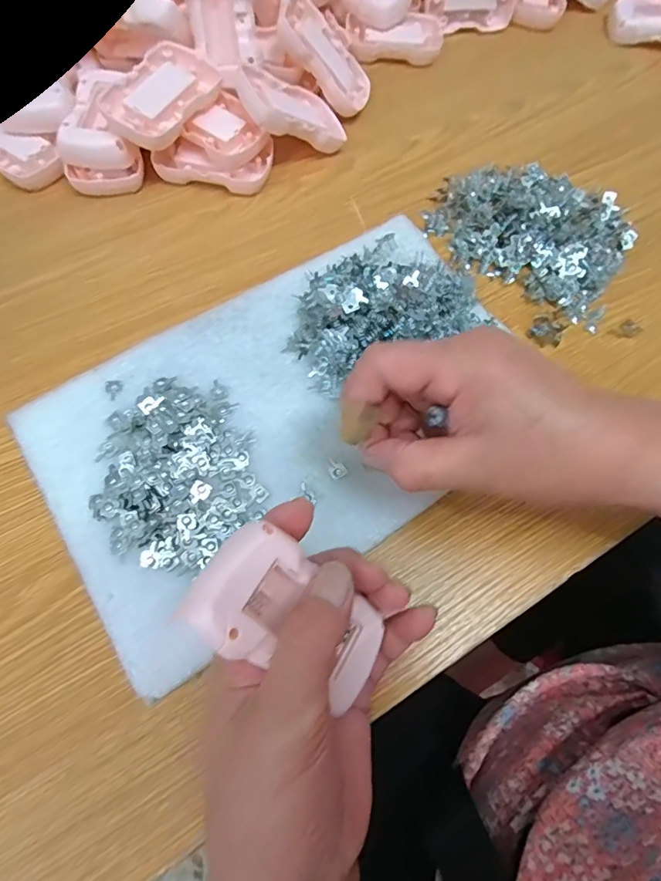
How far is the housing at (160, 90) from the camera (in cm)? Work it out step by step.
Opposite edges: (118, 135), (199, 54)
Physical size ≈ 8.3 cm
Apparent size = sqrt((199 - 118)^2 + (135 - 54)^2) = 115 px
Focal length ≈ 480 px
Depth = focal length * physical size / apparent size = 480 * 8.3 / 115 = 34.6 cm
